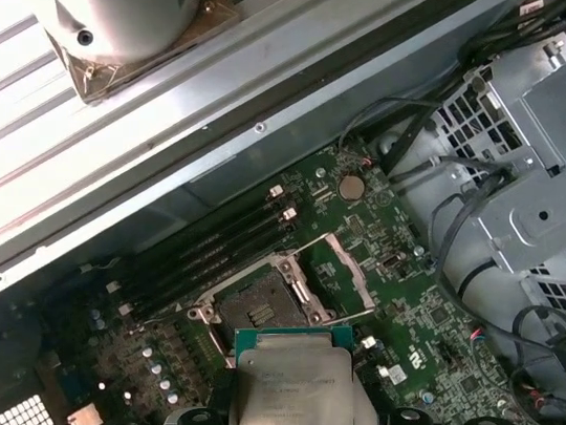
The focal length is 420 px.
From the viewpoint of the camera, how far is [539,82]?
0.870 ft

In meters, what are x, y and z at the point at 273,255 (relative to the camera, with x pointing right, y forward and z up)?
(-0.008, 0.331, -0.034)

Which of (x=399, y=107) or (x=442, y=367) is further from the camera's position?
(x=399, y=107)

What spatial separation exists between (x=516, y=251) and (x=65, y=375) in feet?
1.100

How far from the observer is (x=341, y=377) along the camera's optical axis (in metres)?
0.154

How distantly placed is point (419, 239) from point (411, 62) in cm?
14.1

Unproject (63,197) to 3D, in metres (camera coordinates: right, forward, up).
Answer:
(-0.196, 0.364, 0.013)

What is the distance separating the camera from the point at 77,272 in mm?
285

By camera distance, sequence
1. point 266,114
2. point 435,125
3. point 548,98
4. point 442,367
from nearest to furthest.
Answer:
point 266,114
point 548,98
point 442,367
point 435,125

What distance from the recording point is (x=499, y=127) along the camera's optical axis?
28.3 centimetres

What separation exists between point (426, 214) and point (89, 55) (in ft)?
1.042

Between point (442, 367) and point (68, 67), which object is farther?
point (68, 67)

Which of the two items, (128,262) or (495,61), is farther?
(128,262)

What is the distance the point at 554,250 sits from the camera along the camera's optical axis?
0.255 meters

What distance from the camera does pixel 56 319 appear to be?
0.327 m

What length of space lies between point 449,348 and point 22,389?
31.4 cm

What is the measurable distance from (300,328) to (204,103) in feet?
0.851

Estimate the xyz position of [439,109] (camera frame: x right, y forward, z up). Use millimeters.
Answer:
(126, 340, 83)

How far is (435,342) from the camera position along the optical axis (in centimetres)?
32.9

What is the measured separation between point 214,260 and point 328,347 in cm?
18.8

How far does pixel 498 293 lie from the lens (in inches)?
13.60

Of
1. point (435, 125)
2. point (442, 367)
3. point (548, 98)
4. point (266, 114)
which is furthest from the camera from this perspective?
point (435, 125)

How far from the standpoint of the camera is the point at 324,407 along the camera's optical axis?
0.152 m
